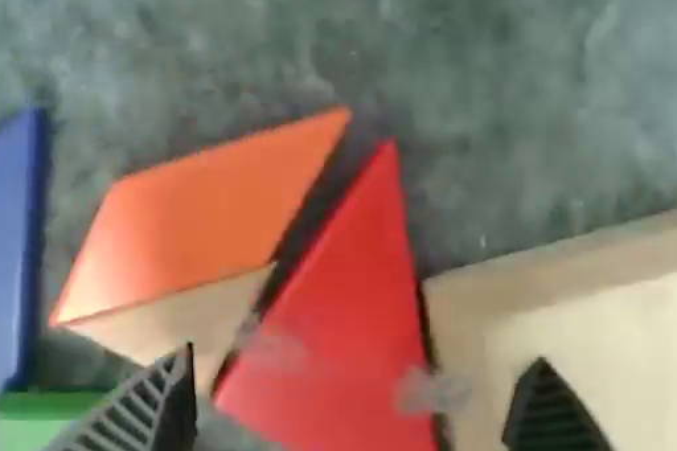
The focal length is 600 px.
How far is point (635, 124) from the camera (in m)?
0.13
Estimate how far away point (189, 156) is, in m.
0.12
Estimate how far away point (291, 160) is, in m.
0.12
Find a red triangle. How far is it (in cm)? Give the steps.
Pixel: (320, 398)
Edges: (237, 361), (421, 337)
Size in the image = √((421 − 237)² + (361 − 337)²) = 186 px
True size ≈ 4.1 cm
Depth = focal length × true size / size in the image = 600 × 4.1 / 186 = 13.2 cm
